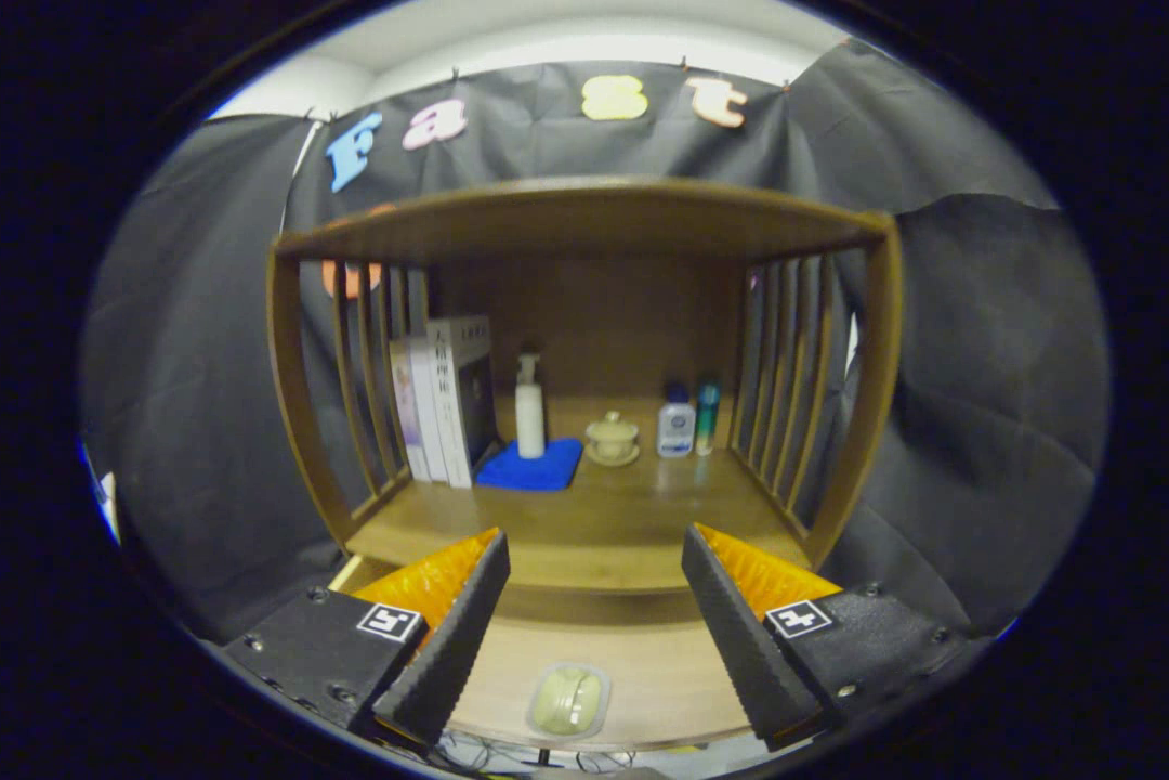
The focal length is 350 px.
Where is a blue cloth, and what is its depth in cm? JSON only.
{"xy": [543, 475], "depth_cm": 48.6}
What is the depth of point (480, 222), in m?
0.282
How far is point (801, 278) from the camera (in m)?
0.334
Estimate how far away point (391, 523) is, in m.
0.356
